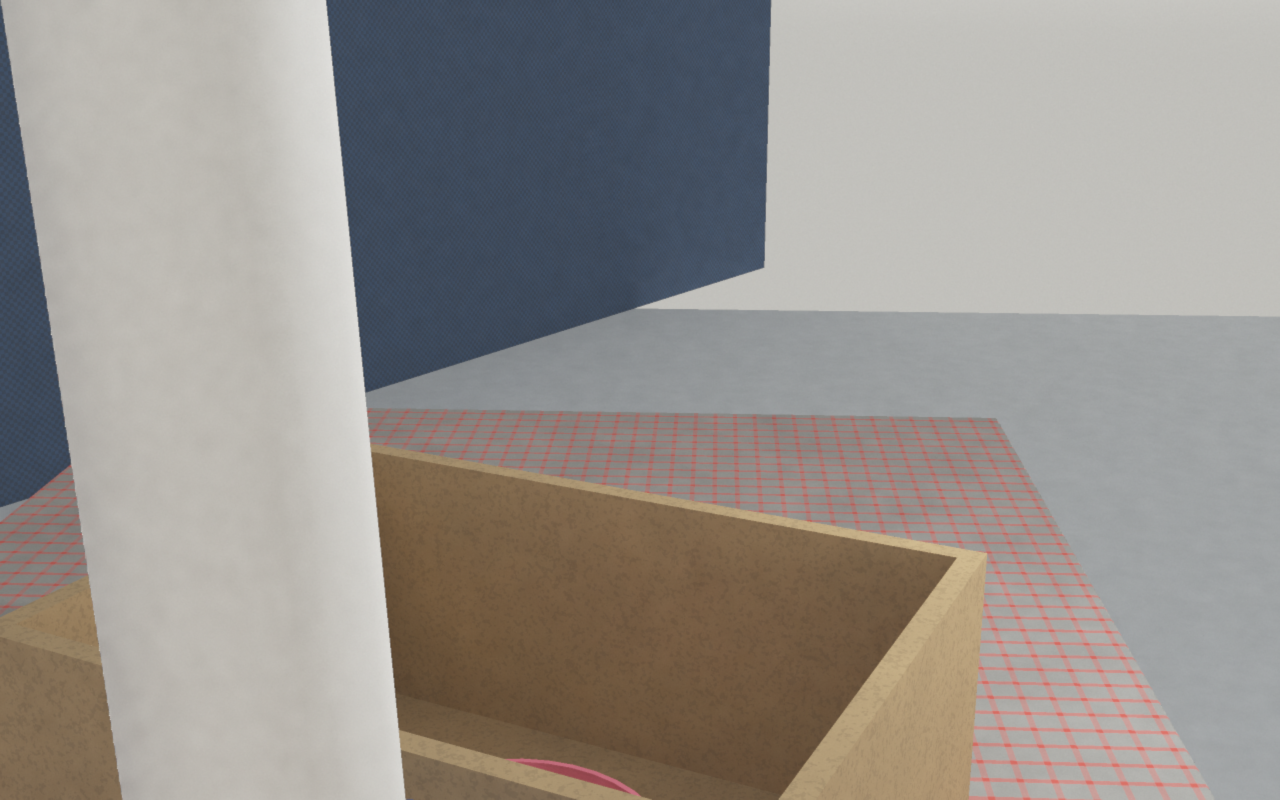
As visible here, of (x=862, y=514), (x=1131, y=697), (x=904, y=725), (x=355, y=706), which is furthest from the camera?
(x=862, y=514)

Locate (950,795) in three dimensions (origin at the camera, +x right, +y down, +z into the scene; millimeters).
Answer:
(162, 207, 777)

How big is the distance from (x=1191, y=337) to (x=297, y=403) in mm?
4867

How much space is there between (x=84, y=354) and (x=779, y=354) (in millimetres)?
4331

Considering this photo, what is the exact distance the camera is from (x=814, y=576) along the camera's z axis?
2.671 ft

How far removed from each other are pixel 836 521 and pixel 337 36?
119.71 inches

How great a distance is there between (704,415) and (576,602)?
680 mm

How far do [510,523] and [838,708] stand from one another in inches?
8.79

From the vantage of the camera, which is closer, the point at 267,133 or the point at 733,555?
the point at 267,133

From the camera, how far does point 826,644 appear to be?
82.2 cm

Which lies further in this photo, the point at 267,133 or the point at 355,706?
the point at 355,706

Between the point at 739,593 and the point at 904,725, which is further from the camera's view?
the point at 739,593

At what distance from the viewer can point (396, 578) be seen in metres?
0.95

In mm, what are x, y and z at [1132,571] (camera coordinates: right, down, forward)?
(1016, 354, 3067)

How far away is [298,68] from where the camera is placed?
1.205ft

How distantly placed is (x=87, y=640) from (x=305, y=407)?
42.5 centimetres

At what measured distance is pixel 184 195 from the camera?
35.4 cm

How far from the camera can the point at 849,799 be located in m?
0.60

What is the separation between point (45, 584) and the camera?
114.9 cm

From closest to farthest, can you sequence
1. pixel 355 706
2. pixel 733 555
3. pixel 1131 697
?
pixel 355 706, pixel 733 555, pixel 1131 697

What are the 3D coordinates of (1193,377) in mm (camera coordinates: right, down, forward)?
(1645, -67, 4417)

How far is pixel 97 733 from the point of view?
0.67 metres

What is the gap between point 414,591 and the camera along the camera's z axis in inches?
37.28
